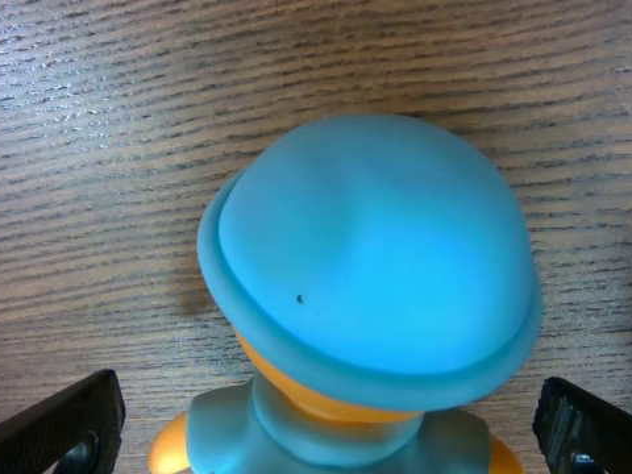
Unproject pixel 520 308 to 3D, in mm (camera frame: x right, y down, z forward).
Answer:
(28, 10, 57)

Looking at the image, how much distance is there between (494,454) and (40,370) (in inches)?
4.80

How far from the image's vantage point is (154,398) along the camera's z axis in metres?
0.123

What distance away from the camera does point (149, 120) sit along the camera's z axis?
94 mm

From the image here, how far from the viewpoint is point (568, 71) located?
8.0cm

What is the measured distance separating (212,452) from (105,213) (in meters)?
0.059

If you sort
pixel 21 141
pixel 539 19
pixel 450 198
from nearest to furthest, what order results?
pixel 450 198
pixel 539 19
pixel 21 141

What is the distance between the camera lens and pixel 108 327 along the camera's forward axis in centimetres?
11.6

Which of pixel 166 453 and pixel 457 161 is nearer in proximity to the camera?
pixel 457 161

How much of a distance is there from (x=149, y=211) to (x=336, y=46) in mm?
56

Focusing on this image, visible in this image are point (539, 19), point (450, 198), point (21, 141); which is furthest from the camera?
point (21, 141)

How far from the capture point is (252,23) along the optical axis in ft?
0.276

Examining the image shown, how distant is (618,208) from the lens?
0.287 feet

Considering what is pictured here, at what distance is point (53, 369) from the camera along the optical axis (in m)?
0.124

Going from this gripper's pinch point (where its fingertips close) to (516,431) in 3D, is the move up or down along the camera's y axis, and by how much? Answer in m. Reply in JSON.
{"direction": "down", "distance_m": 0.018}

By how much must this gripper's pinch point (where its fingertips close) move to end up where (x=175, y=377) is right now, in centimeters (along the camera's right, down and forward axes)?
(-4.3, 0.4, 2.5)

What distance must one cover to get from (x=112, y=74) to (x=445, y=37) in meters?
0.069

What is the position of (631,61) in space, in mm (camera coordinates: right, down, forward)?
(60, -33, 77)

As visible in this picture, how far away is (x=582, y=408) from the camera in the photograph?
0.076 meters

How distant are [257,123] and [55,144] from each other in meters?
0.047

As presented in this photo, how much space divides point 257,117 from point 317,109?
0.043 feet

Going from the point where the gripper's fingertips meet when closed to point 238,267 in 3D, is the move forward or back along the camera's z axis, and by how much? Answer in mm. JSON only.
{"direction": "back", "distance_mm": 37}

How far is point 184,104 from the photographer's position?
0.092m

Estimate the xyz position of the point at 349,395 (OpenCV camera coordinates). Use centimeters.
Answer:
(0.4, 2.0, 5.3)

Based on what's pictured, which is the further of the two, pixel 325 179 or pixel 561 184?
pixel 561 184

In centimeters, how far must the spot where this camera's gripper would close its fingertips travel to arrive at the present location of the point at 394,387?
4.6
